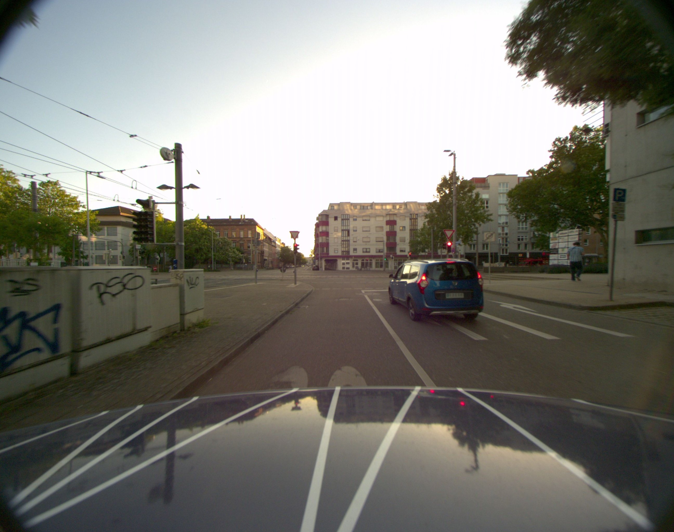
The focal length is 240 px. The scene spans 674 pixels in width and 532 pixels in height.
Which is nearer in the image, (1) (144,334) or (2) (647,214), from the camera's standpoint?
(1) (144,334)

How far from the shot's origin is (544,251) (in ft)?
195

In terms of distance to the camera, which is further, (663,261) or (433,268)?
(663,261)

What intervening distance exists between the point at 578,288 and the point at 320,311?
11.3m

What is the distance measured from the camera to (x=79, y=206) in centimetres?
3960

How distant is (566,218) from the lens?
1528 inches

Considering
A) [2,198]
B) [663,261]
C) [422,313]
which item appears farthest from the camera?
[2,198]

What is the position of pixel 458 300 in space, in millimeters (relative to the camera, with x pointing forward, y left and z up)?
(5469, -2766, -740)

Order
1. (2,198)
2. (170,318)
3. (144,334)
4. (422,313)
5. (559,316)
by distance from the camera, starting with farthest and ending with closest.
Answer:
(2,198)
(559,316)
(422,313)
(170,318)
(144,334)

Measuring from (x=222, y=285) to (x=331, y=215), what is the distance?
46815mm

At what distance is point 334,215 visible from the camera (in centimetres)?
6115

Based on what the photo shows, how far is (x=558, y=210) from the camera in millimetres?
37700

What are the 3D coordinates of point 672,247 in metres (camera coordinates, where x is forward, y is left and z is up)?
(7.75, -10.95, 0.68)

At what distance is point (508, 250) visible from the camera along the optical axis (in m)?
60.8

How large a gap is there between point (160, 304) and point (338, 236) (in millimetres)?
57577

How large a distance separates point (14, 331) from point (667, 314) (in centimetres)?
1319

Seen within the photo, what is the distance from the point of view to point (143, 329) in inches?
161

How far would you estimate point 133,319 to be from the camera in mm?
3895

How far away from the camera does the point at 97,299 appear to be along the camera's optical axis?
332 centimetres

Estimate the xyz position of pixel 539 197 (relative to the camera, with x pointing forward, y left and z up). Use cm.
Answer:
(4220, -3592, 1271)

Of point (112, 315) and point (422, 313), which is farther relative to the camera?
point (422, 313)

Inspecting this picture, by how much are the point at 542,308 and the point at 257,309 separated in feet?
33.5

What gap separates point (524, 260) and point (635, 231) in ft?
194
